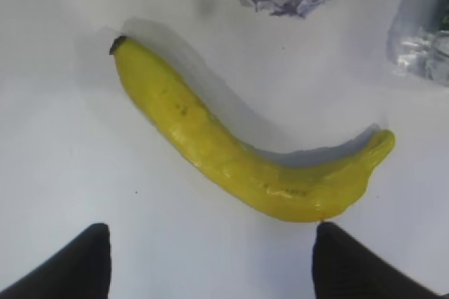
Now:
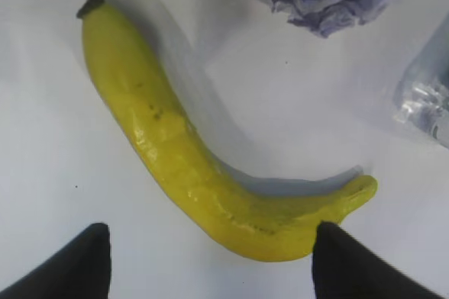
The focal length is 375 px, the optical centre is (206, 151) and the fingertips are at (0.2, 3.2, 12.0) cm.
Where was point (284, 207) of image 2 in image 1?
[312, 171]
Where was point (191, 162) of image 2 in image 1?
[218, 144]
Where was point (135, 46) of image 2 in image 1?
[155, 63]
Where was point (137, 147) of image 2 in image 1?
[174, 141]
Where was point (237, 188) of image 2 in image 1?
[264, 160]
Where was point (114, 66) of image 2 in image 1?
[143, 82]
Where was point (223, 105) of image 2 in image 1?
[238, 97]
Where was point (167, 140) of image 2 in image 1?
[195, 130]
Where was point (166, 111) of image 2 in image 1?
[190, 107]
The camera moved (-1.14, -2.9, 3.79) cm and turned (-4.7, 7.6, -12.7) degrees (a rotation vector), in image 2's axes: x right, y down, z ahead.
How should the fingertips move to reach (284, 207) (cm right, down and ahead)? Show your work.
Same point in image 1: (312, 171)
Lens distortion: small
Corrected for the turn = (312, 171) rotated by (4.7, -7.6, 12.7) degrees = (257, 157)
Parallax in y = 157 − 207 = -50 px
Pixels from centre = 157 − 151 = 6 px
Depth = (focal length × move down − pixels from centre × move ahead) ÷ parallax = (375 × (-2.9) − 6 × 3.79) ÷ (-50) = (-1087.5 − 22.74) ÷ (-50) = -1110.24 ÷ (-50) = 22.2 cm
Right of the camera = (x − centre x) × depth ÷ focal length = (284 − 206) × 22.2 ÷ 375 = 4.6 cm
Down from the camera = (y − centre y) × depth ÷ focal length = (207 − 151) × 22.2 ÷ 375 = 3.3 cm
Offset = (right, down, depth) − fingertips = (4.6, 3.3, 22.2) − (0.2, 3.2, 12.0) = (4.4, 0.1, 10.2) cm
Would the fingertips close on that exact spot? no
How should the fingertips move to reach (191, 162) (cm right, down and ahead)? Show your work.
Same point in image 1: (218, 144)
Lens distortion: small
Corrected for the turn = (218, 144) rotated by (4.7, -7.6, 12.7) degrees = (173, 111)
Parallax in y = 111 − 162 = -51 px
Pixels from centre = 111 − 151 = -40 px
Depth = (focal length × move down − pixels from centre × move ahead) ÷ parallax = (375 × (-2.9) − (-40) × 3.79) ÷ (-51) = (-1087.5 − (-151.6)) ÷ (-51) = -935.9 ÷ (-51) = 18.4 cm
Right of the camera = (x − centre x) × depth ÷ focal length = (191 − 206) × 18.4 ÷ 375 = -0.7 cm
Down from the camera = (y − centre y) × depth ÷ focal length = (162 − 151) × 18.4 ÷ 375 = 0.5 cm
Offset = (right, down, depth) − fingertips = (-0.7, 0.5, 18.4) − (0.2, 3.2, 12.0) = (-0.9, -2.7, 6.4) cm
Would the fingertips close on that exact spot? no
